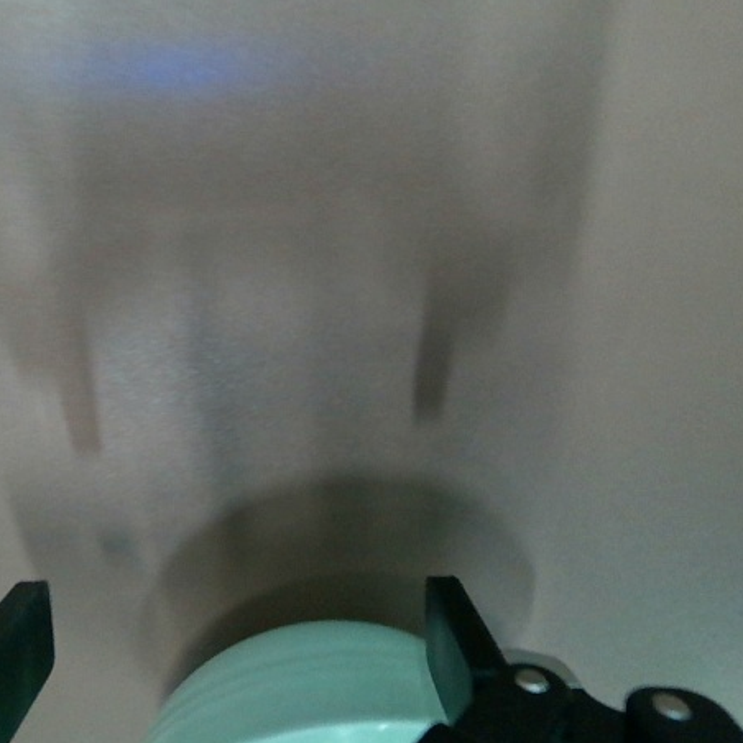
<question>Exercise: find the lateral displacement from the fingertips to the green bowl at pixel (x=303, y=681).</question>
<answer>Right 0.016 meters</answer>
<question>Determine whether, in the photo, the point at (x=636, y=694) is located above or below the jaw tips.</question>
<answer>Below</answer>
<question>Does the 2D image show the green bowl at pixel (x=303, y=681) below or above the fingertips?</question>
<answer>Below</answer>
